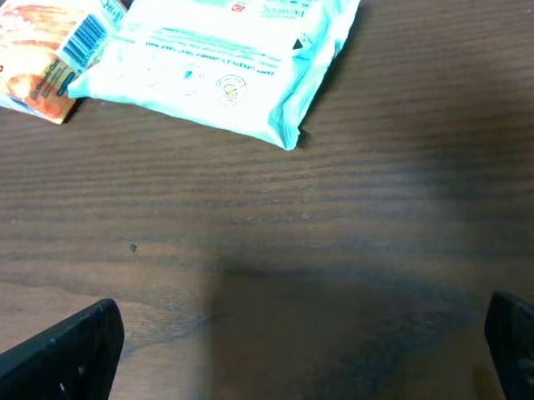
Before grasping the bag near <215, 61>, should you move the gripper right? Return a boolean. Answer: False
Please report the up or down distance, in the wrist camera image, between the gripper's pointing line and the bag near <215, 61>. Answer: Up by 6.1 centimeters.
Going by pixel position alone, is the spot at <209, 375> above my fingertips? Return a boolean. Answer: False.
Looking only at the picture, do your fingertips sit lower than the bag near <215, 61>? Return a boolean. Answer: True.
